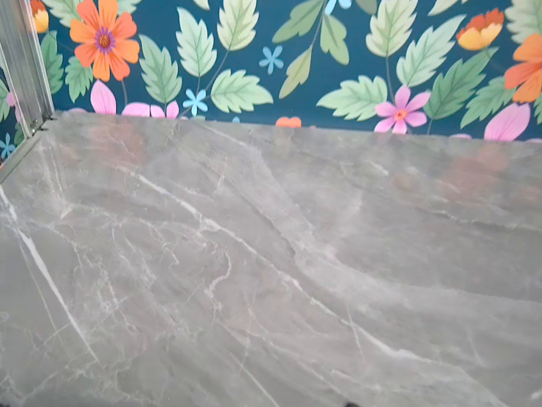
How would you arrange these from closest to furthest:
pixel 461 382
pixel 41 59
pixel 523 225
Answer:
1. pixel 461 382
2. pixel 523 225
3. pixel 41 59

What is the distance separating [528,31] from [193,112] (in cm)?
36.7

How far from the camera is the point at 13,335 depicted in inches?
6.37

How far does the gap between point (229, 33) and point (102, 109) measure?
192 mm

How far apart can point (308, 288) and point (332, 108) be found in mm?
283

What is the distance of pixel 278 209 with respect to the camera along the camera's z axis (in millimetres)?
297

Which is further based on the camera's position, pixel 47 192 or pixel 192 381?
pixel 47 192

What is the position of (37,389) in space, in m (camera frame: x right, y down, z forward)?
(-0.123, 0.093, 0.145)

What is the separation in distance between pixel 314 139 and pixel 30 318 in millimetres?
332

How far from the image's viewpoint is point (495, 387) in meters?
0.210

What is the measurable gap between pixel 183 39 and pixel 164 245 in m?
0.266

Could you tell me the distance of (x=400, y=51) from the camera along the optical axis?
0.436 m

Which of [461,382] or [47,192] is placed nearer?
[461,382]

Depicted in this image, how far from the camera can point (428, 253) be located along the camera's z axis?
286mm

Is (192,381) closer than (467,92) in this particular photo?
Yes

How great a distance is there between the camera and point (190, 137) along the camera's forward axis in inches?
14.85

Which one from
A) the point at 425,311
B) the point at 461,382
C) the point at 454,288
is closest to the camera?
the point at 461,382

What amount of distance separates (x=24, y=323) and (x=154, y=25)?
343 millimetres

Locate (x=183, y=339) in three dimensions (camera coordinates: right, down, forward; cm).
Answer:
(-5.2, 7.6, 18.7)

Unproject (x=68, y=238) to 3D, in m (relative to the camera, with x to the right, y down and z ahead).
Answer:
(-0.158, 0.025, 0.228)

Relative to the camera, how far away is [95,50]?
39.0 cm

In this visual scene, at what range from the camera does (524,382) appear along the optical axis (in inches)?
8.54

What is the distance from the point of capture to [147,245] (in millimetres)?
238
